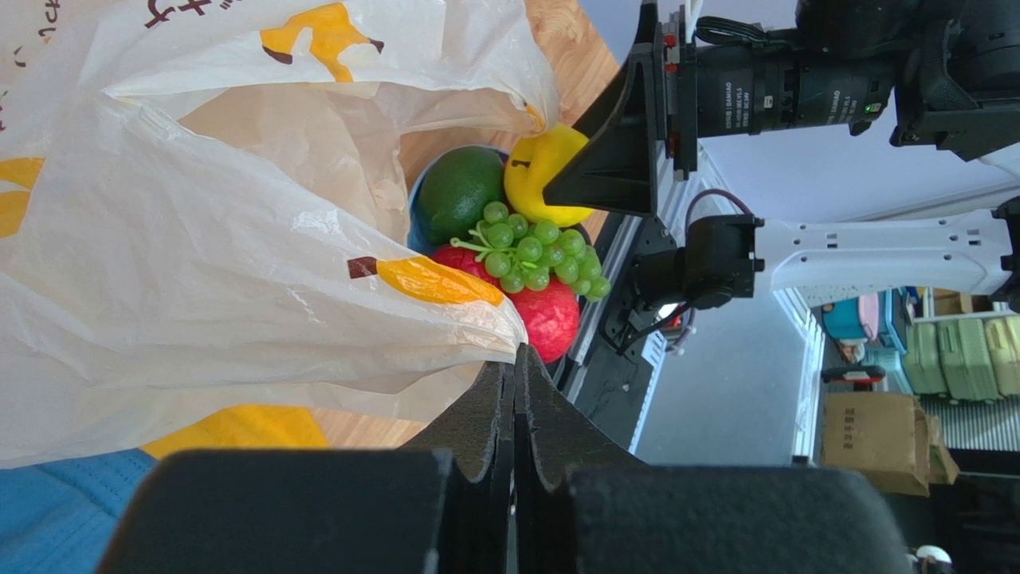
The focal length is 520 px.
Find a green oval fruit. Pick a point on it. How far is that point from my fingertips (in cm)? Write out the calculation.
Where the fingertips would meet: at (514, 358), depth ≈ 14.9 cm
Green oval fruit: at (458, 191), depth ≈ 38.8 cm
Forward = object depth - fingertip depth = 38.8 - 14.9 = 23.9 cm
Right of the fingertips ≈ -4.3 cm
Down from the fingertips ≈ -9.4 cm
Distance = sqrt(forward^2 + right^2 + down^2) = sqrt(23.9^2 + (-4.3)^2 + (-9.4)^2) = 26.0 cm
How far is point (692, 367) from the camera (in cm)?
68.0
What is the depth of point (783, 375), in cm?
87.0
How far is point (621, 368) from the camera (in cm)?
57.7
